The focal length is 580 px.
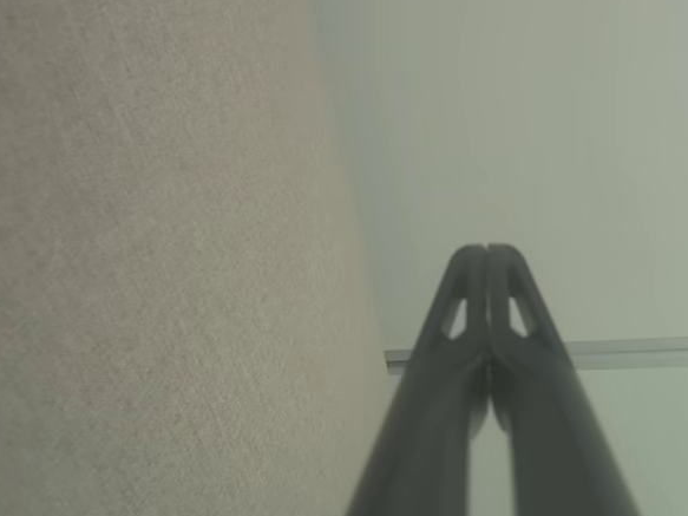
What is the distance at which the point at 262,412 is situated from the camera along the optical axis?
1.037 ft

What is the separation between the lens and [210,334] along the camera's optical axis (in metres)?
0.27

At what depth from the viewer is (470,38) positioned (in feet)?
1.93

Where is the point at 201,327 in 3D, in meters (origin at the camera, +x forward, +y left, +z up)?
(0.265, 0.056, -0.028)

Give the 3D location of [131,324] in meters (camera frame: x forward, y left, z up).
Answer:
(0.228, 0.071, -0.022)

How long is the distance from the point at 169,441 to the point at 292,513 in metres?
0.13

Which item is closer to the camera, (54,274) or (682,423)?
(54,274)

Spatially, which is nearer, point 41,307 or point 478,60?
point 41,307

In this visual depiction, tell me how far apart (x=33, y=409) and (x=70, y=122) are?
8.4 cm

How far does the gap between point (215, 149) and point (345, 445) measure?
0.25 m

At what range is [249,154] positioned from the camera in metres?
0.30

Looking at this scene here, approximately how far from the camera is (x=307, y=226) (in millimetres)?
377

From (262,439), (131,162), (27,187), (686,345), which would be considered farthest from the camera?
(686,345)

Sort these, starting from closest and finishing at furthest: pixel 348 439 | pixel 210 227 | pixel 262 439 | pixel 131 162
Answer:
pixel 131 162, pixel 210 227, pixel 262 439, pixel 348 439

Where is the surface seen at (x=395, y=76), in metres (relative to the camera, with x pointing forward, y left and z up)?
(0.637, -0.054, 0.200)

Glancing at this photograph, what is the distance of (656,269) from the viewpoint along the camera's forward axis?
0.67 meters

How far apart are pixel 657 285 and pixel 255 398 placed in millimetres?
565

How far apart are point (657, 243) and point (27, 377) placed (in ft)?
2.13

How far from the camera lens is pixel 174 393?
25.1cm

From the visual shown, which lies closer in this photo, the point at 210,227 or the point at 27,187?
the point at 27,187

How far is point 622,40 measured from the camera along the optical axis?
0.53 metres

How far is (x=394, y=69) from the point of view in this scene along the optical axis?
2.074ft

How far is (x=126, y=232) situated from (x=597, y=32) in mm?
506
